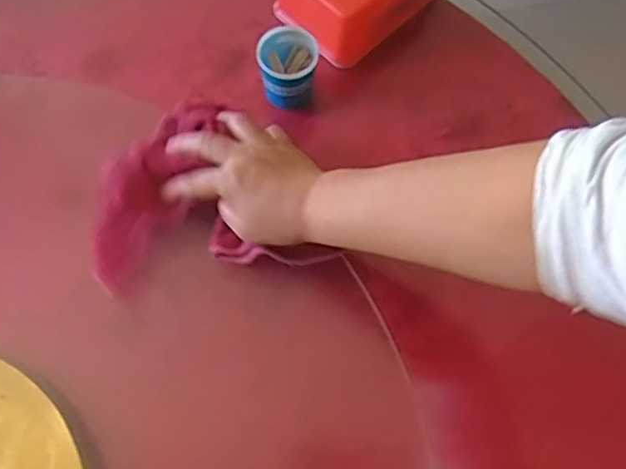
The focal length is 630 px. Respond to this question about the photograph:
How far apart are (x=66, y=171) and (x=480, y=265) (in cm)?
43.7

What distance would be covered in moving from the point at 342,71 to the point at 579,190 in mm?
407

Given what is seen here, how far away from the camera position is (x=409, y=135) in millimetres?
679

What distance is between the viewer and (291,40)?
2.083 feet

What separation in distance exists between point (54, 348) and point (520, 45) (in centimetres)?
58.8

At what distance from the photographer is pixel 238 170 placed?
1.728 ft

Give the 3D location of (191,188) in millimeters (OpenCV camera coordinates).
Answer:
(-107, -40, 555)

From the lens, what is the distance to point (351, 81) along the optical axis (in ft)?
2.29

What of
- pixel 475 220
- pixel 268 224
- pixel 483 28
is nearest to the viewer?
pixel 475 220

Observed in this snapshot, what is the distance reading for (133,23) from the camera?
751mm

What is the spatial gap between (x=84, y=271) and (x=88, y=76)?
0.722 feet

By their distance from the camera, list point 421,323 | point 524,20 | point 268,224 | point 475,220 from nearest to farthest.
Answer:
point 475,220, point 268,224, point 421,323, point 524,20

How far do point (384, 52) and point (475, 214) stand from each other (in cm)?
38.7

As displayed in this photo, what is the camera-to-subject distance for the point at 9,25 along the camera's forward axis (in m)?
0.75

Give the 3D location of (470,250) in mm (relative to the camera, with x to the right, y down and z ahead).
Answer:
(102, 10, 409)

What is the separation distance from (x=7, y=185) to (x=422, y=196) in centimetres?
44.0

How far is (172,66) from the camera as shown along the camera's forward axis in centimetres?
70.2

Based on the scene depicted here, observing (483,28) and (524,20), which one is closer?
(483,28)

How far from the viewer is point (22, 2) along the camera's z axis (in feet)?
2.50

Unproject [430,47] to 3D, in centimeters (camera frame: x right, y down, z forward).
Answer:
(13.4, -21.3, 72.4)

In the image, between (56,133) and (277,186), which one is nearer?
(277,186)

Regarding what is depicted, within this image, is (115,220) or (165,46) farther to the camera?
(165,46)

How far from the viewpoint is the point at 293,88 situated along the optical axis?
0.62 m
